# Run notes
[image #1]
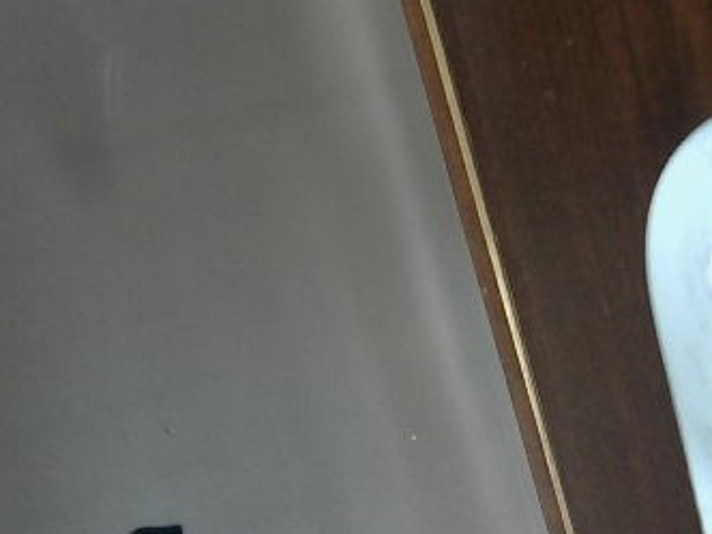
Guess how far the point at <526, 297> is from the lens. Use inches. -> It's about 9.9 inches away.
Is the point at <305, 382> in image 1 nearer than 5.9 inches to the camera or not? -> no
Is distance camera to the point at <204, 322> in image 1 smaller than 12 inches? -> yes
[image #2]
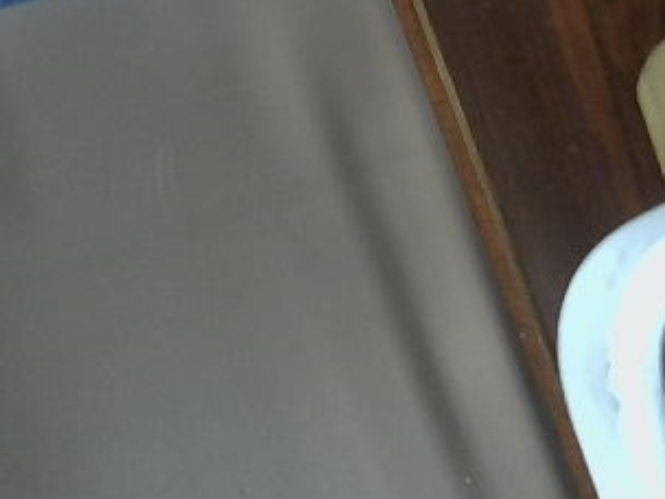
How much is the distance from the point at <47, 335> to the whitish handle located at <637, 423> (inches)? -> About 6.2 inches.
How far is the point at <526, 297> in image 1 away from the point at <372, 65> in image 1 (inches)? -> About 2.8 inches apart.
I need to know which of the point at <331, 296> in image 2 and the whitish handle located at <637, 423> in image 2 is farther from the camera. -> That would be the point at <331, 296> in image 2.
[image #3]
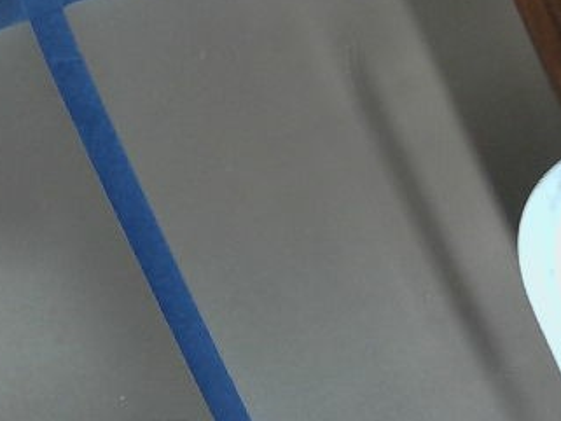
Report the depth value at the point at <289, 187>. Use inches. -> Somewhere near 10.5 inches.
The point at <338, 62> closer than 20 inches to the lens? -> yes
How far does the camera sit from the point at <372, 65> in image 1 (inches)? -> About 10.0 inches.
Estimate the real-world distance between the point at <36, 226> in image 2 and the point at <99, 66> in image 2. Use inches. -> They're about 1.7 inches apart.
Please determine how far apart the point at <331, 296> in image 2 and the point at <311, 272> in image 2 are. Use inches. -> About 0.3 inches.
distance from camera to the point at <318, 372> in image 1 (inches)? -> 10.2 inches or so.
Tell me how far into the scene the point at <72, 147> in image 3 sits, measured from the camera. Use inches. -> Around 9.9 inches.
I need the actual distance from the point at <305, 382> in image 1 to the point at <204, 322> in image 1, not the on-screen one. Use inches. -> Around 1.2 inches, point to point.
